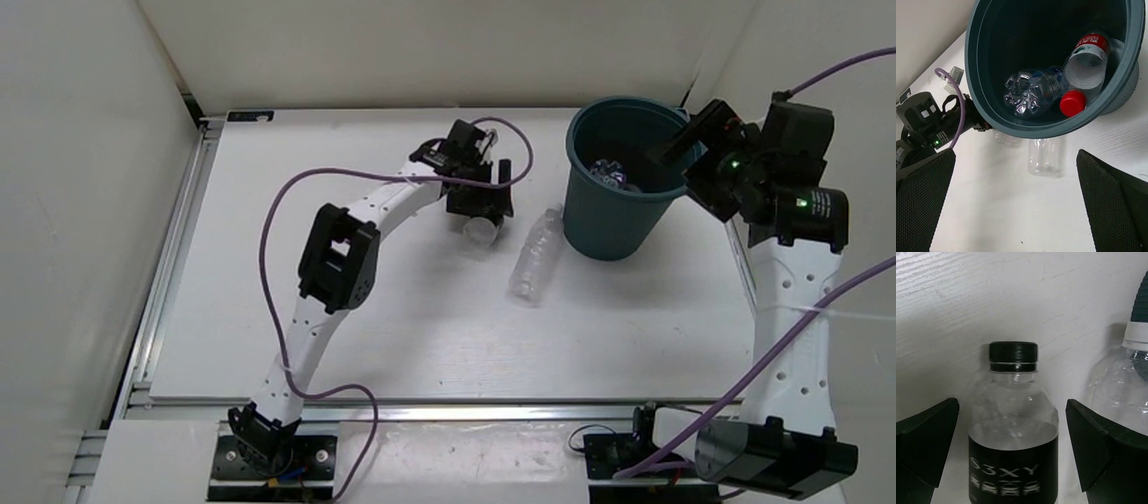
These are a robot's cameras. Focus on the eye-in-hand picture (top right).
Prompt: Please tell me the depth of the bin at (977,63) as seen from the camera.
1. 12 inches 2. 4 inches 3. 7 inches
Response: 1.

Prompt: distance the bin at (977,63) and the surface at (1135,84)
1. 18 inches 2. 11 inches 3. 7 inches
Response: 2.

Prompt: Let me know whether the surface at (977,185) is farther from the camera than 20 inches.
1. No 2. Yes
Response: 2.

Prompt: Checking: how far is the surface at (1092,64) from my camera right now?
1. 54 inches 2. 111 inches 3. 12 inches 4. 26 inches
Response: 3.

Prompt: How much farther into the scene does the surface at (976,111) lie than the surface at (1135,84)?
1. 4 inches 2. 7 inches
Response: 1.

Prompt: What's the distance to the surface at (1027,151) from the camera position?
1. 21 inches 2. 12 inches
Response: 1.

